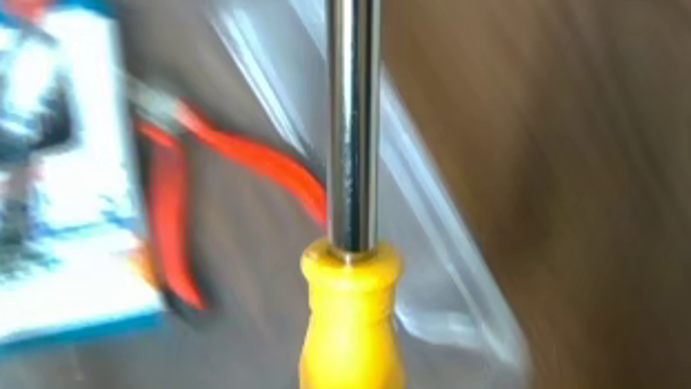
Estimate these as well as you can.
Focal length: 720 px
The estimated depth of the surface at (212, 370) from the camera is 31 cm.
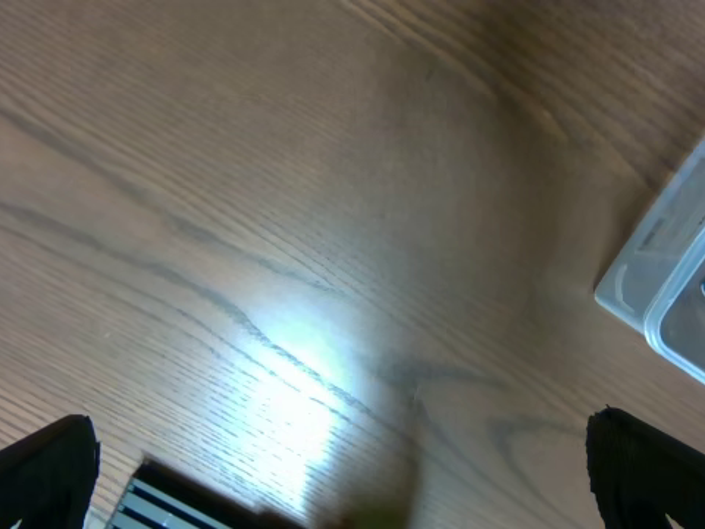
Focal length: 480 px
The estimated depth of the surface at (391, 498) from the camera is 39 cm.
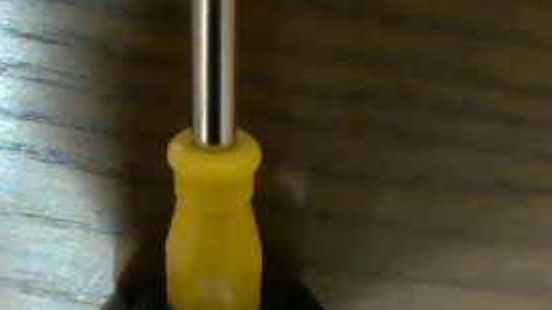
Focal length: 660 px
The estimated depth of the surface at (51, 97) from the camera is 8 cm.
